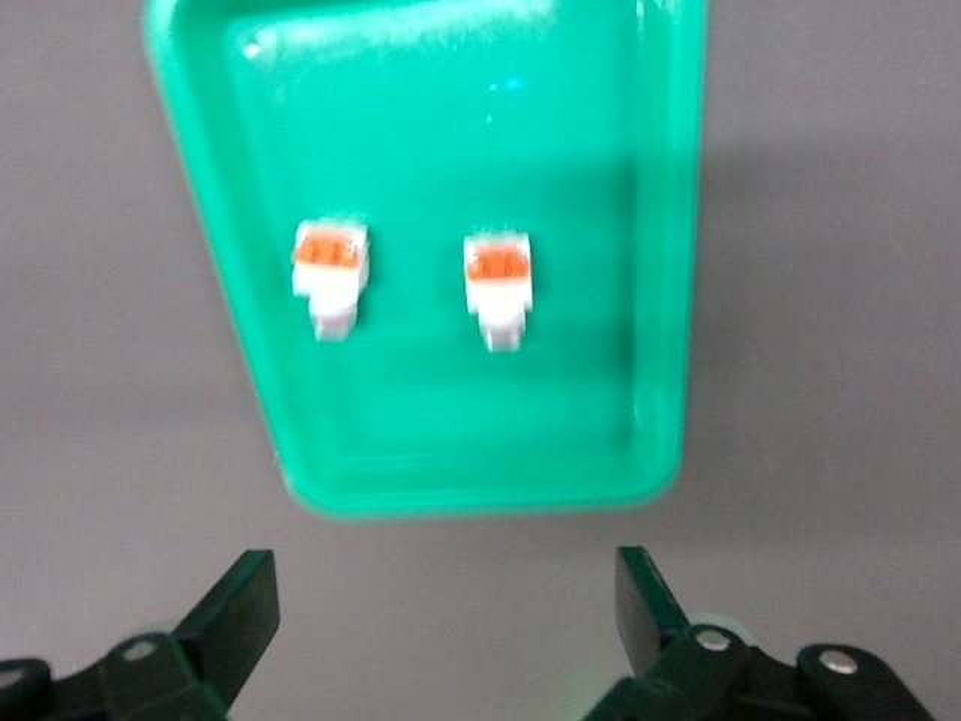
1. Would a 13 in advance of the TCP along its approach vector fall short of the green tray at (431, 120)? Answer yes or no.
no
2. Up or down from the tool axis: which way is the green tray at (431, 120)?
up
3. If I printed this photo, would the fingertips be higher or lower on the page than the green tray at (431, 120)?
lower
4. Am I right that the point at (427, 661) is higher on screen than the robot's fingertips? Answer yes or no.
no
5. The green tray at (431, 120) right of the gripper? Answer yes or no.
no
